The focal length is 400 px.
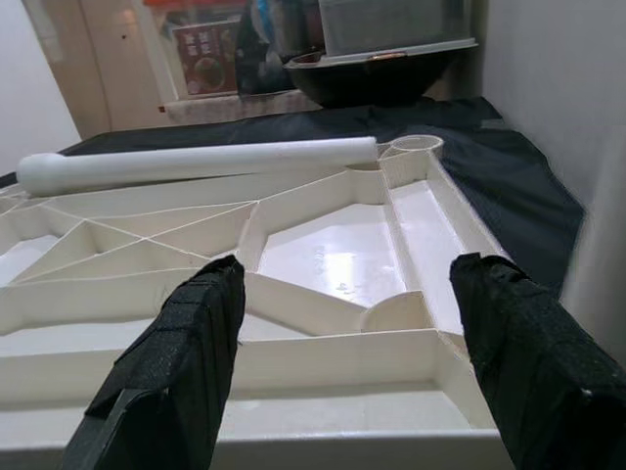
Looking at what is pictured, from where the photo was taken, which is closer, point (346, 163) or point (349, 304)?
point (349, 304)

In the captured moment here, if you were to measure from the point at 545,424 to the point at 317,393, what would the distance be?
0.440 feet

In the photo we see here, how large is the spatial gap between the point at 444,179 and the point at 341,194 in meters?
0.10

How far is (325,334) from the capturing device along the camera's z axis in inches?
9.17

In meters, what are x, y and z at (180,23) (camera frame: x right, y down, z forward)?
(-0.374, -0.598, 1.141)

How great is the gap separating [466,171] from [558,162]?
10.9 centimetres

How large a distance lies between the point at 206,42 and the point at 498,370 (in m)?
1.25

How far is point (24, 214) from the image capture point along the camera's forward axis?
15.91 inches

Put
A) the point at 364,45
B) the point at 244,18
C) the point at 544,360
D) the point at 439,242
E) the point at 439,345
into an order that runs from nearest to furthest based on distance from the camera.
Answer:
the point at 544,360, the point at 439,345, the point at 439,242, the point at 364,45, the point at 244,18

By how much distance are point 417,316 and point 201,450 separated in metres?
0.17

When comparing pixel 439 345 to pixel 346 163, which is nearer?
pixel 439 345

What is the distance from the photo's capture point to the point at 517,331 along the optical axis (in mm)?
71

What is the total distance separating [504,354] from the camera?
7.6cm

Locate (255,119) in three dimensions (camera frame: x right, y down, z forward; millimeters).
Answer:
(-118, -242, 878)

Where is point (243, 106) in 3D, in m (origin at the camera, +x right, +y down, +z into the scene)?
(-0.196, -0.364, 1.173)

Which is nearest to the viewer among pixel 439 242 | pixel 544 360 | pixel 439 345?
pixel 544 360

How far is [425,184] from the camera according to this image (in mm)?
404

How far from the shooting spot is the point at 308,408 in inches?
6.97

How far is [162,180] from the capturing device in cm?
41.4

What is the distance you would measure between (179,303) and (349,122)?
2.457ft

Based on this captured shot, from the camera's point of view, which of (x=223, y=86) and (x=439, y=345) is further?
(x=223, y=86)

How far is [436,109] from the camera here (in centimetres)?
79.3

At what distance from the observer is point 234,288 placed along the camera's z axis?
0.321ft
